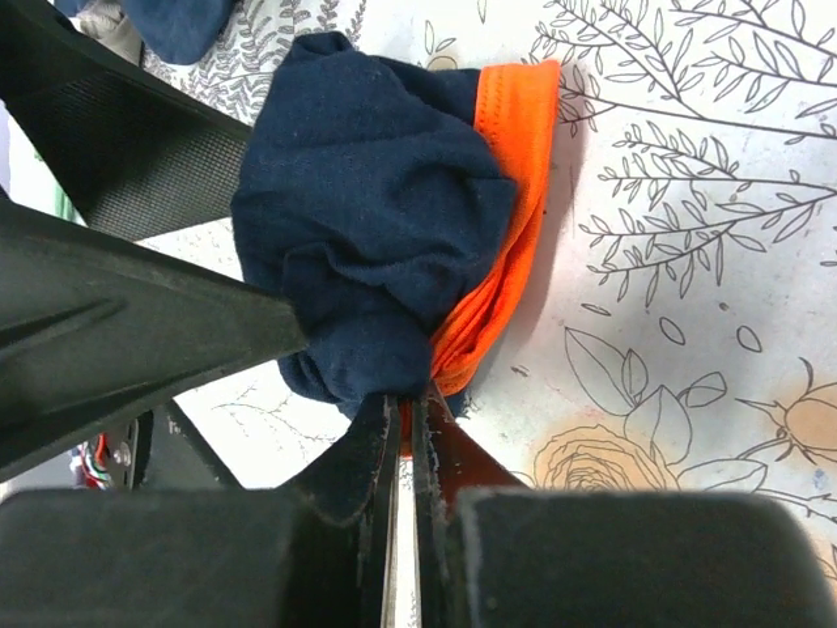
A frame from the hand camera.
open gripper how much for the navy fabric at (372,203)? (Unit: cm) Just the number. Answer: 6.1
Looking at this photo, what's the depth of the navy fabric at (372,203)? (Unit: cm) Just the number. Answer: 12.3
